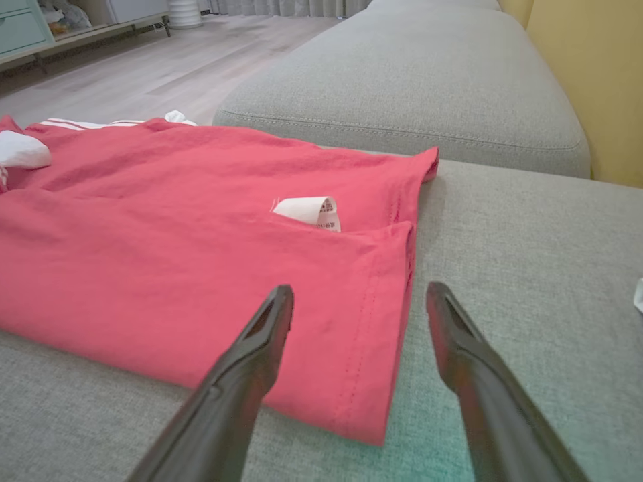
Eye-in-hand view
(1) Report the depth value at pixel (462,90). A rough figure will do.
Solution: Roughly 45 centimeters.
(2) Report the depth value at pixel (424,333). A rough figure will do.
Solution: Roughly 14 centimeters.
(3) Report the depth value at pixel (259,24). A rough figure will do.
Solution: Roughly 293 centimeters.
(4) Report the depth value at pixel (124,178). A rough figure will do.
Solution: Roughly 25 centimeters.
